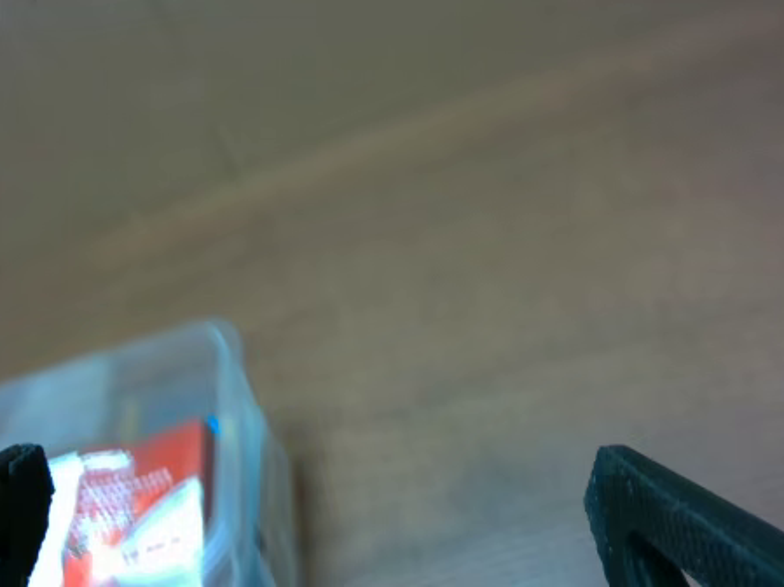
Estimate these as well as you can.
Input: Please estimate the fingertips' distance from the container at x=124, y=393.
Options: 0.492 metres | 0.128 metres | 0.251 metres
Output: 0.251 metres
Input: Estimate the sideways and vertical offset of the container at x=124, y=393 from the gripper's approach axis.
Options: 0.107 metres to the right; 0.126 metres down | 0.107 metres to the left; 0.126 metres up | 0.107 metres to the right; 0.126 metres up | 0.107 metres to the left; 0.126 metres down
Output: 0.107 metres to the left; 0.126 metres down
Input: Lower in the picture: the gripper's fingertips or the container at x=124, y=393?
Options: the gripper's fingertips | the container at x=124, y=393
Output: the gripper's fingertips
